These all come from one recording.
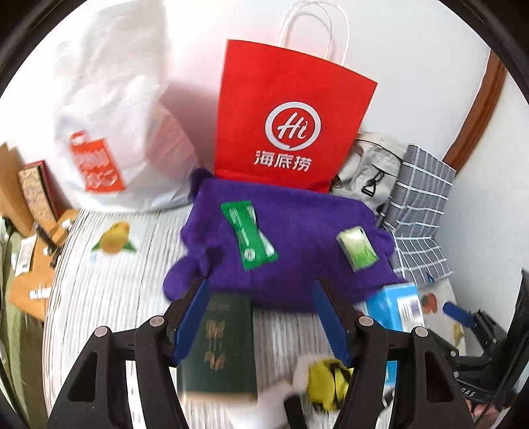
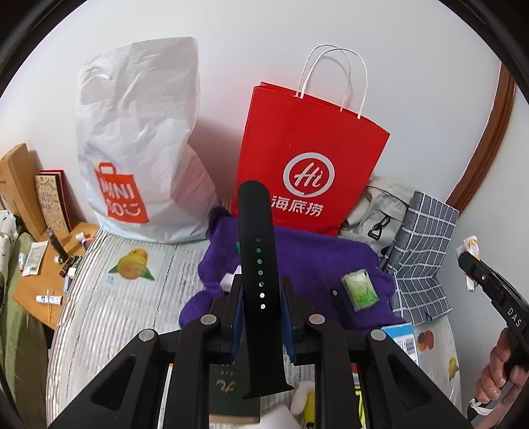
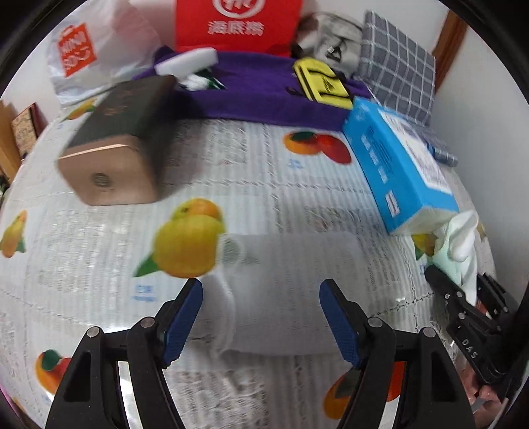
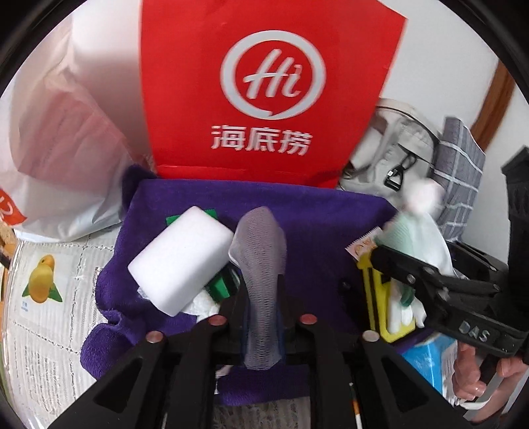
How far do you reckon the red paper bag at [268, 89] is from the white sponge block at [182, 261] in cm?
15.3 cm
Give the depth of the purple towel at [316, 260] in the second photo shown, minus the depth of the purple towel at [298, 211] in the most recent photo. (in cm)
15.3 cm
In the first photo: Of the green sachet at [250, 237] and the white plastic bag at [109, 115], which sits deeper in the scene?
The green sachet
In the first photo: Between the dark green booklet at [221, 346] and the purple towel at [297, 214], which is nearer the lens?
The dark green booklet
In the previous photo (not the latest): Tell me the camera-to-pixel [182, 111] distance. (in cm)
18.8 cm
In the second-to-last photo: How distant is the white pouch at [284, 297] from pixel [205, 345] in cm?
6.0 cm
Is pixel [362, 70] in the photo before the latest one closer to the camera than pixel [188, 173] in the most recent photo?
No
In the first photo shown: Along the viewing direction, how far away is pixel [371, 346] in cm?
5.7 cm
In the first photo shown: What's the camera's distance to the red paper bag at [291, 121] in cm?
26.7 cm
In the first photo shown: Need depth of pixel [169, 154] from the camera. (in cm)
24.5 cm
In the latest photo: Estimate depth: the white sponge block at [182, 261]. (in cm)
13.9 cm
